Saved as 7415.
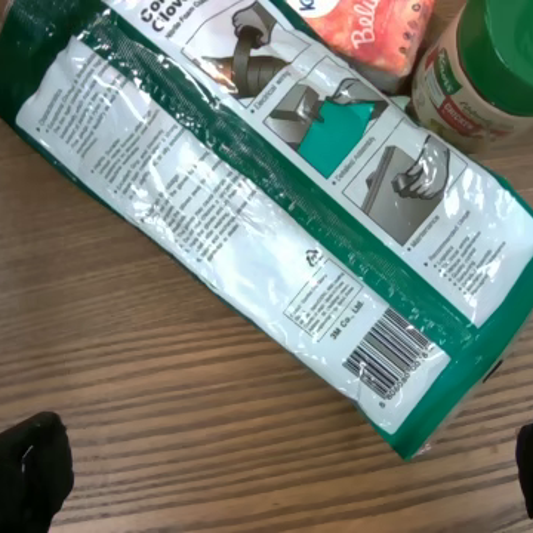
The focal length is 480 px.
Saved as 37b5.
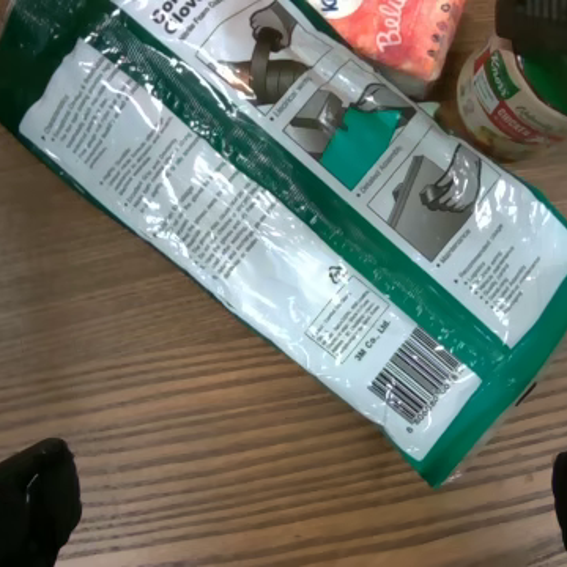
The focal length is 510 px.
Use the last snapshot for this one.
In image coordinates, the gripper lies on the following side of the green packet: left.
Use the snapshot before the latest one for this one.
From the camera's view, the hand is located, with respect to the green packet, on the left.
